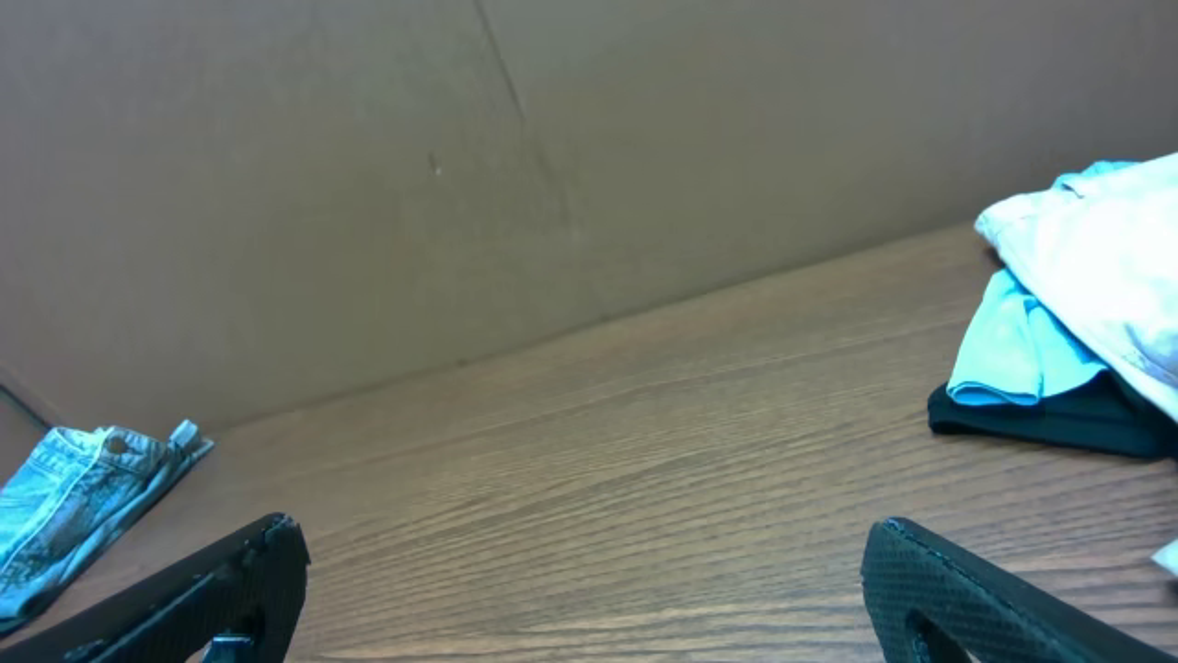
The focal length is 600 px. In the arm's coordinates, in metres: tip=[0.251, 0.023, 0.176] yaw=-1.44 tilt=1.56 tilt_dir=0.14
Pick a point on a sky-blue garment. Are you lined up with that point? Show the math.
Sky-blue garment: at (1022, 350)
Going straight down, the gripper lands: below the image
Error right in the image ≈ 0.198 m
Error up in the image ≈ 0.224 m
Image right, in the arm's axes = (cos(yaw), sin(yaw)) = (cos(-1.44), sin(-1.44)) = (0.130, -0.991)
Image up, in the arm's axes = (-sin(yaw), cos(yaw)) = (0.991, 0.130)
Move = error right × image right + error up × image up = 0.198 × (0.130, -0.991) + 0.224 × (0.991, 0.130) = (0.248, -0.167) m
New position = tip + move = (0.251, 0.023) + (0.248, -0.167) = (0.499, -0.144) m
Length of the move = √(0.248² + (-0.167)²) = 0.299 m
Lined up (within 0.02 m)? 0.299 ≥ 0.02, so no
